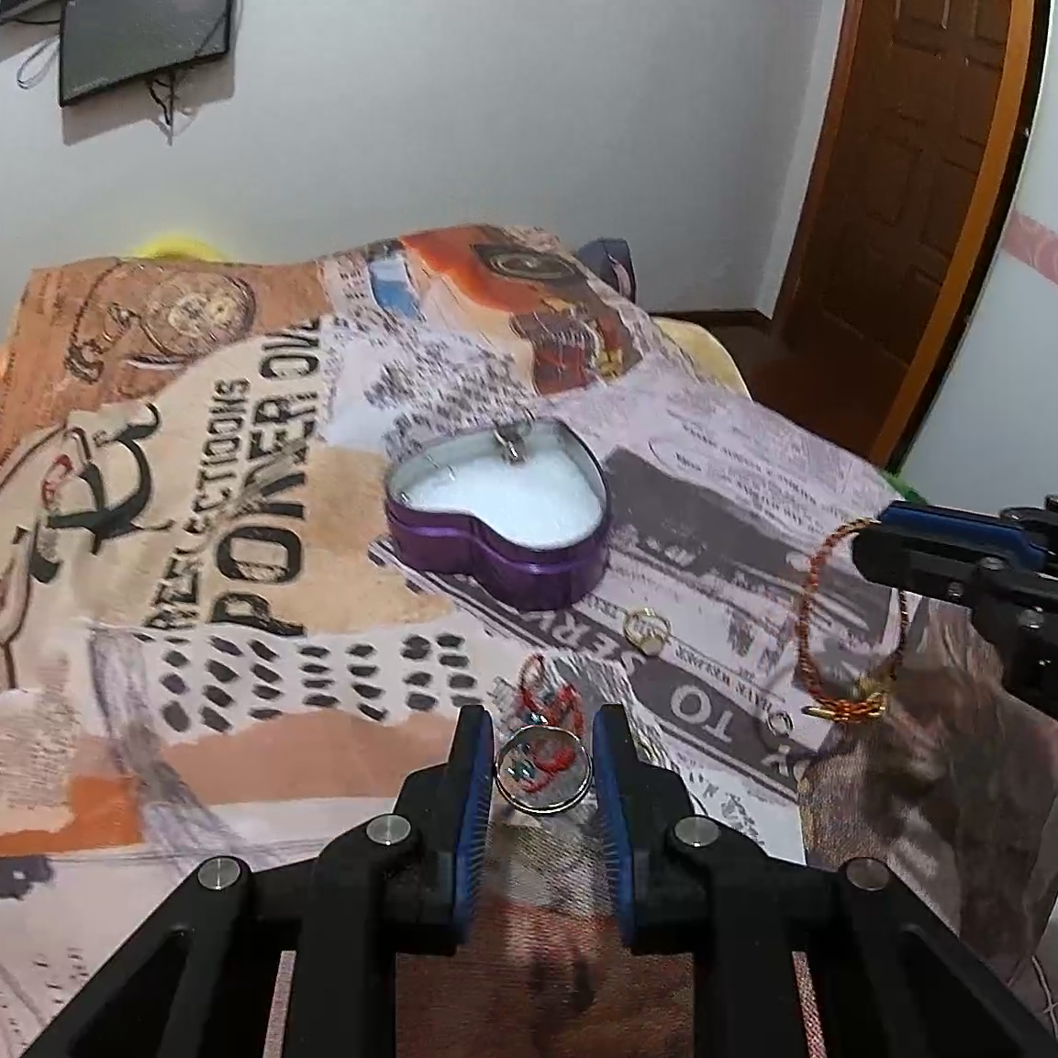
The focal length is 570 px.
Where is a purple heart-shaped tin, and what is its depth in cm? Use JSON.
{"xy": [499, 529], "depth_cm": 22.3}
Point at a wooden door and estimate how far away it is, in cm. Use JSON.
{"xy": [901, 175], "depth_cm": 117.5}
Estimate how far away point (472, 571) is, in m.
0.237
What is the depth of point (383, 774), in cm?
15.6
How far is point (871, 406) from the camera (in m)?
1.670
